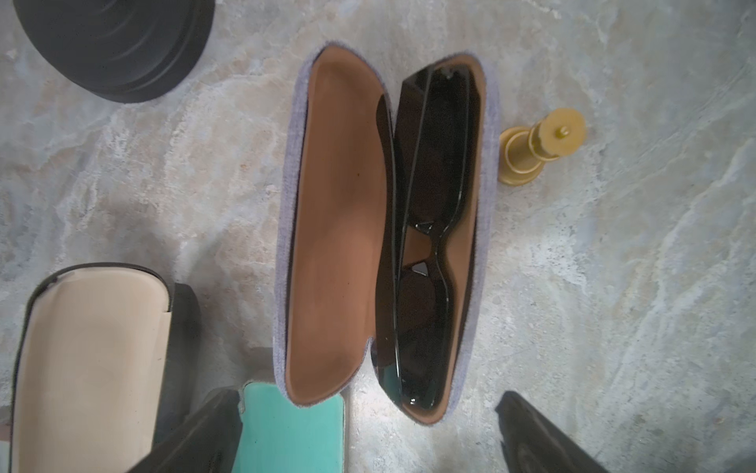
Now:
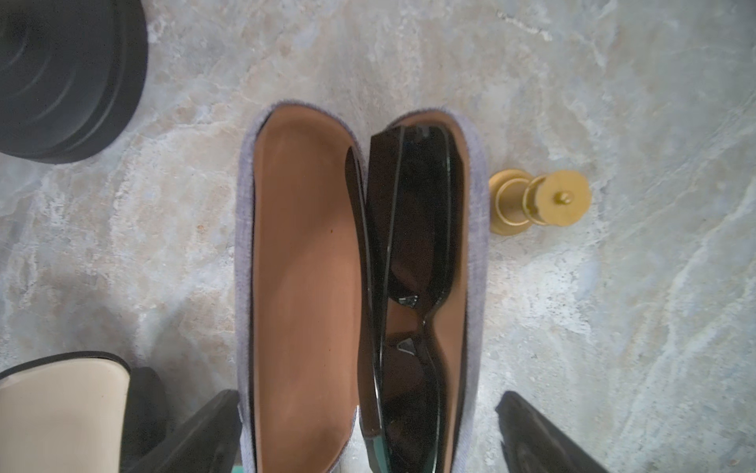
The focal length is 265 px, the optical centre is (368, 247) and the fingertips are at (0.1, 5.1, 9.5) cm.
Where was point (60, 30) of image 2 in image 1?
out of view
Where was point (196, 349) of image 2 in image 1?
[228, 277]
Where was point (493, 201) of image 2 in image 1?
[503, 150]
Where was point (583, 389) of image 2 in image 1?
[577, 338]
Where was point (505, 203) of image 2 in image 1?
[513, 152]
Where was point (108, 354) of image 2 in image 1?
[151, 270]
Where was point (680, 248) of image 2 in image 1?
[670, 210]
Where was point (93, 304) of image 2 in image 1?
[142, 230]
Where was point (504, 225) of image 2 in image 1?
[512, 173]
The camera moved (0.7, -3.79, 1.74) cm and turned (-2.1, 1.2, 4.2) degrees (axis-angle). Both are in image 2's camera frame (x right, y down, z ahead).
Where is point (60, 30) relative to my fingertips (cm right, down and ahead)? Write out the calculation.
Match in image 1: out of view, so can't triangulate
Depth by eye: about 12.1 cm
Right of the camera: about -14.0 cm
Down from the camera: about -9.3 cm
Offset = (right, down, depth) - fingertips = (-14.0, -9.3, 12.1) - (0.1, 5.1, 9.5) = (-14.1, -14.4, 2.6) cm
Is that point where the fingertips would close? no
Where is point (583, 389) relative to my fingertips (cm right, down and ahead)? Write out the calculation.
Match in image 1: (577, 338)
Lens distortion: small
Corrected for the turn = (577, 338) rotated by (2.1, -1.2, -4.2) degrees = (572, 311)
Shift in y = 311 - 389 = -78 px
Pixels from centre = 311 - 247 = 64 px
Depth = (focal length * move down - pixels from centre * move ahead) / shift = (265 * (-3.79) - 64 * 1.74) / (-78) = (-1004.35 - 111.36) / (-78) = -1115.71 / (-78) = 14.3 cm
Right of the camera: about 11.7 cm
Down from the camera: about 7.2 cm
Offset = (right, down, depth) - fingertips = (11.7, 7.2, 14.3) - (0.1, 5.1, 9.5) = (11.6, 2.1, 4.8) cm
Is that point where the fingertips would close? no
